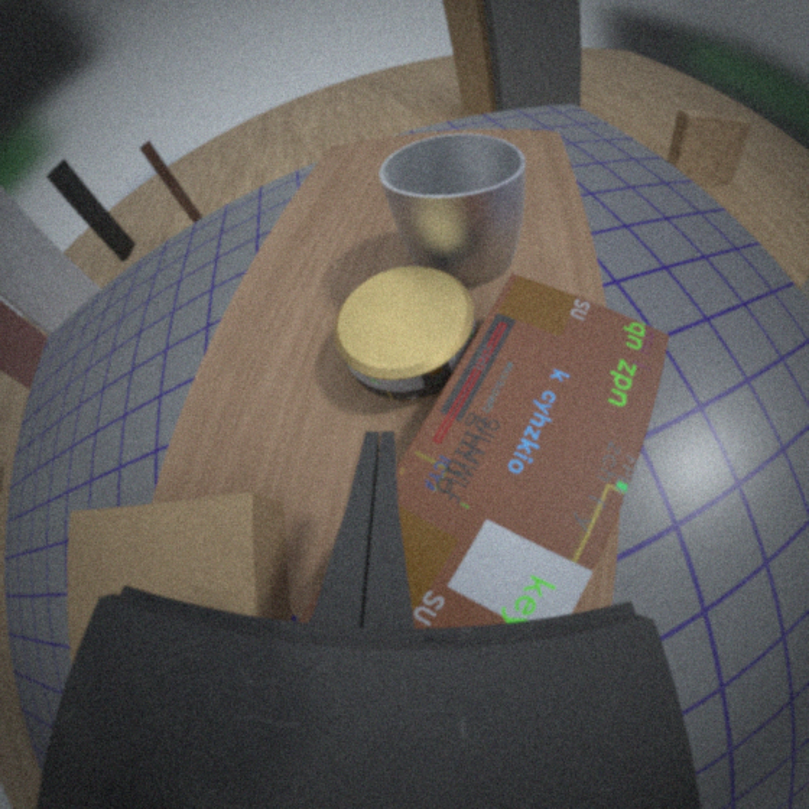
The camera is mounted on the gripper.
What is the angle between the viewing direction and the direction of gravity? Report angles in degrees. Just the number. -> 28
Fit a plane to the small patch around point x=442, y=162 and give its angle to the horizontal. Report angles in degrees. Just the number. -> 89
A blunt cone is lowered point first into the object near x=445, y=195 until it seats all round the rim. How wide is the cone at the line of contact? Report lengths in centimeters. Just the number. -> 8.9
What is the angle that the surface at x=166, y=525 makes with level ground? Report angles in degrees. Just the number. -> 0
